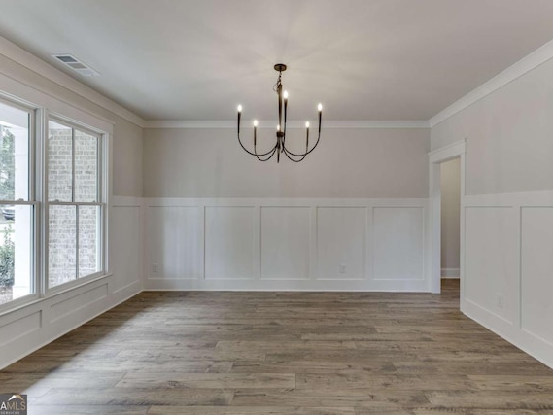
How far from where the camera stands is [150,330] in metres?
3.31

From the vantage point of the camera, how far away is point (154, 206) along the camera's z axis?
4.95 m

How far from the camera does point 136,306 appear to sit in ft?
13.5

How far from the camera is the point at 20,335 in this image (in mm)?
2678

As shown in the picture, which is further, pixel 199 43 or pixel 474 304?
pixel 474 304

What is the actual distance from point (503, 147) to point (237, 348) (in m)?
3.17

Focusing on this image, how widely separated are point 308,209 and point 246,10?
3.20m

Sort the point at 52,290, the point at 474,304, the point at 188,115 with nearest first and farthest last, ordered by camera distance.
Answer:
the point at 52,290, the point at 474,304, the point at 188,115

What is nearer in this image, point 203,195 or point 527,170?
point 527,170

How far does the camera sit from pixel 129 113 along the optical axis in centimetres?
445

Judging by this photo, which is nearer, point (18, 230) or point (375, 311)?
point (18, 230)

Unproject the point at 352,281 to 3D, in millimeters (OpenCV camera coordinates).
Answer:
(1142, 1114, 4892)

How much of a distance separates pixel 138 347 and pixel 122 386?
642mm

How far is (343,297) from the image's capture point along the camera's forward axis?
4.54 metres

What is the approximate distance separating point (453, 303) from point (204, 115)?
4.23 m

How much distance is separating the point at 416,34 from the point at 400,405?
101 inches

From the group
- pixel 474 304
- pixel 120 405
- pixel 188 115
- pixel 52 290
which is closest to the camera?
pixel 120 405

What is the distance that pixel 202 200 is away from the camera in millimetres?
4928

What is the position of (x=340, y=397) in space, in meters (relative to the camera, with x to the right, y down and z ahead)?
(0.43, 1.27, 2.17)

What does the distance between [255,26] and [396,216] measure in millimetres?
3561

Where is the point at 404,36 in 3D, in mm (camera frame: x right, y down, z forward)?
(947, -1263, 2398)

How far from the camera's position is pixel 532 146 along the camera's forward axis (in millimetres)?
2820

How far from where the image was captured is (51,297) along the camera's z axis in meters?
3.01
